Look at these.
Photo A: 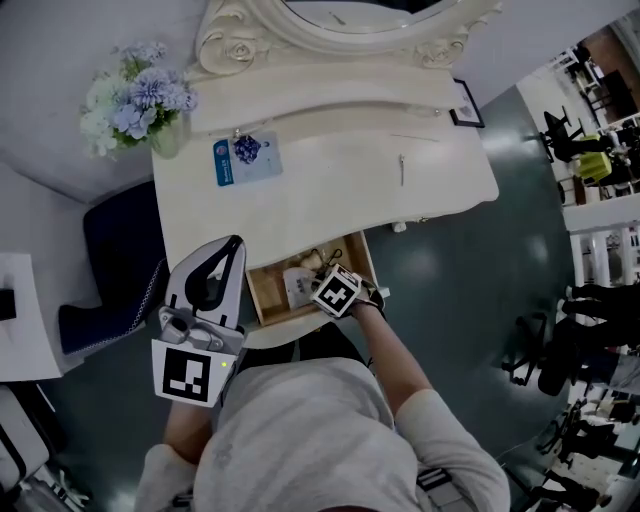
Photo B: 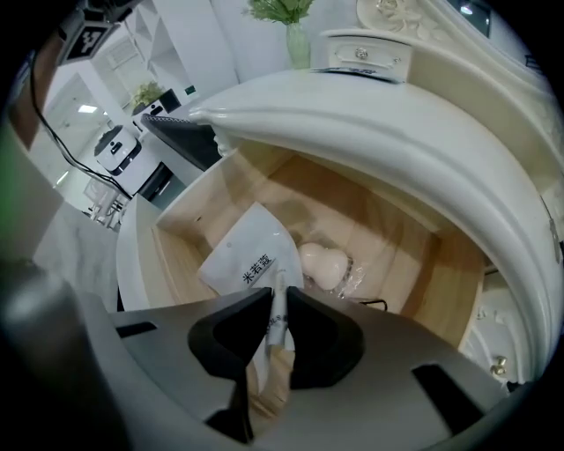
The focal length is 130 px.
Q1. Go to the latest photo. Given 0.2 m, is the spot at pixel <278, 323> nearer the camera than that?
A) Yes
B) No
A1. A

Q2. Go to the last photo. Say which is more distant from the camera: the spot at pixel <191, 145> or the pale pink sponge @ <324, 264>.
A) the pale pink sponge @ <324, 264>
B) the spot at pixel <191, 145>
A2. B

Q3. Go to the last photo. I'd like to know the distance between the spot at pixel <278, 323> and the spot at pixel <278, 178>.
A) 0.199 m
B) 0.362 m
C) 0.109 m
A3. A

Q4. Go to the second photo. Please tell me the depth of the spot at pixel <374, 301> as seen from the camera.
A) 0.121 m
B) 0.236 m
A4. A

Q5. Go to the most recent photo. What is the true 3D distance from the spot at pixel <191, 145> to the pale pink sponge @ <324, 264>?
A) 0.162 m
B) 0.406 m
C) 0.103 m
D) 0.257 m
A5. B

